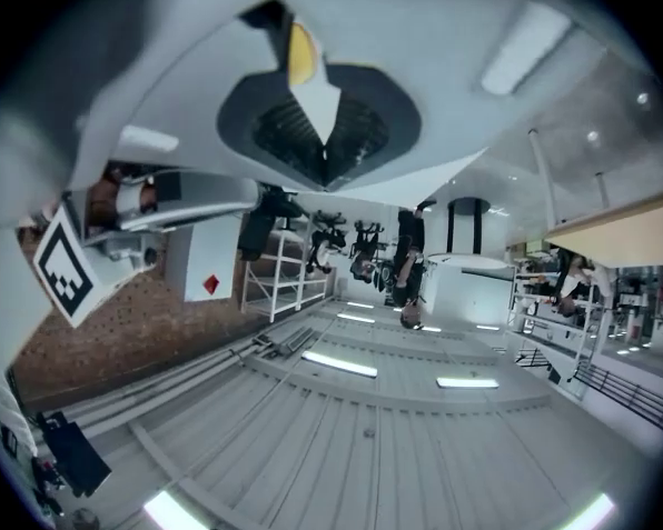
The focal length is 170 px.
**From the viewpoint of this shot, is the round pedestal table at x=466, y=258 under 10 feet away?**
Yes

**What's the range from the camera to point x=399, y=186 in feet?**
1.7 feet

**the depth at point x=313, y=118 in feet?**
1.0 feet

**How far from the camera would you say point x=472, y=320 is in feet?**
11.8 feet

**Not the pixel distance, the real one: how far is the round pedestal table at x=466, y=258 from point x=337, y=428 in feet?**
7.3 feet

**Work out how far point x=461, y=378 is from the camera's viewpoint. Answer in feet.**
7.2 feet

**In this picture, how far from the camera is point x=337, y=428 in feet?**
4.3 feet

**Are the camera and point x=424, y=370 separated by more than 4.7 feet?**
Yes

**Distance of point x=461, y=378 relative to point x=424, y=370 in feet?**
2.3 feet

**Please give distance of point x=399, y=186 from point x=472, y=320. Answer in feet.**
16.5 feet

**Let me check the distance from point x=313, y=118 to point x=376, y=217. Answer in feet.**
8.3 feet

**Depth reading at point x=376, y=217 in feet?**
8.7 feet

